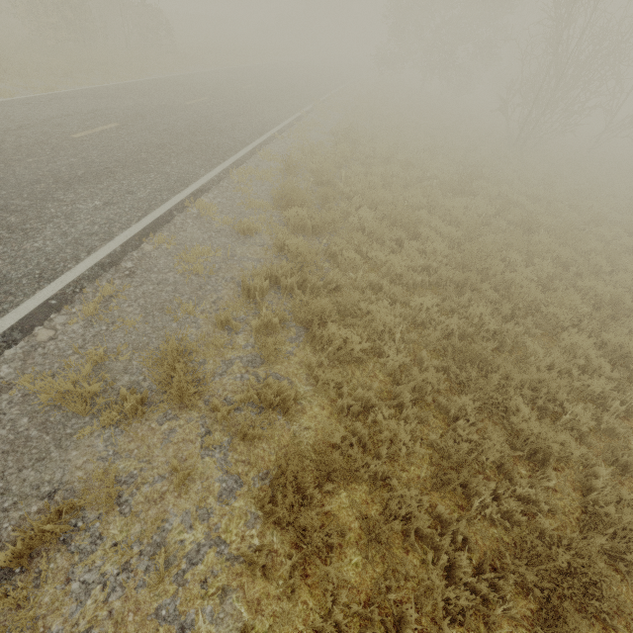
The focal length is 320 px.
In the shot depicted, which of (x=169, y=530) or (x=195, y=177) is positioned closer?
(x=169, y=530)

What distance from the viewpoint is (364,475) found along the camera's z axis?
3369 mm

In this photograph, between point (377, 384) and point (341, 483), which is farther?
point (377, 384)

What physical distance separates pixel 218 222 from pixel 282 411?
187 inches

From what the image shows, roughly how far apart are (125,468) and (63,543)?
2.22 ft

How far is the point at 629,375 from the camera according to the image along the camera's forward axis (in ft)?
19.4

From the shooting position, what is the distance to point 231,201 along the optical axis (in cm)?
780

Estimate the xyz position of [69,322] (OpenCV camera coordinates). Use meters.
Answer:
(-3.31, 0.09, 4.24)

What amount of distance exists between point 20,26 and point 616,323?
3120 cm

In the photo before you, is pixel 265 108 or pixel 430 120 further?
pixel 430 120

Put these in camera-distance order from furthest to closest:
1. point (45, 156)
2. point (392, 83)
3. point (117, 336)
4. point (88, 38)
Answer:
point (392, 83)
point (88, 38)
point (45, 156)
point (117, 336)

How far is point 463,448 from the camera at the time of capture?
3793 mm

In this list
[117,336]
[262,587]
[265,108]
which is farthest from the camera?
[265,108]

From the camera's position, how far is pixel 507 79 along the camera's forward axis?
3156 cm

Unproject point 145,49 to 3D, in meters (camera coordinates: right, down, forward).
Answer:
(-11.11, -17.36, 20.61)

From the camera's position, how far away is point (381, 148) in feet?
39.9

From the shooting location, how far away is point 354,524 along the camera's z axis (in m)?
3.36

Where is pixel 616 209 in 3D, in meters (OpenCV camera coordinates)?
(12.18, -4.35, 12.84)

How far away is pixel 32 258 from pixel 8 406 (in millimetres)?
2528

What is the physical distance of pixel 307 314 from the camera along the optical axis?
5027 mm

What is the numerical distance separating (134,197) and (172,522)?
6.34 metres
